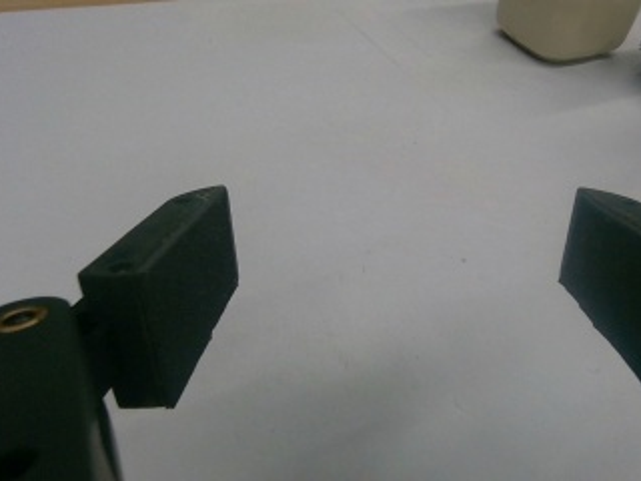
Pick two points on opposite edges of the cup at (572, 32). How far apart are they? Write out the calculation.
Physical size ≈ 8.6 cm
Edges: (503, 32), (627, 32)
Size in the image = 627 - 503 = 124 px
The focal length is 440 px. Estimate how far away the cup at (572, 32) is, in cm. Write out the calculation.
Depth = focal length · physical size / size in the image = 440 · 8.6 / 124 = 30.5 cm
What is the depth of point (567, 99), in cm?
28.1
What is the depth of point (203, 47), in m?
0.292
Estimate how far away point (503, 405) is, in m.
0.138
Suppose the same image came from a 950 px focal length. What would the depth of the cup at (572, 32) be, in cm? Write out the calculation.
Depth = focal length · physical size / size in the image = 950 · 8.6 / 124 = 65.9 cm
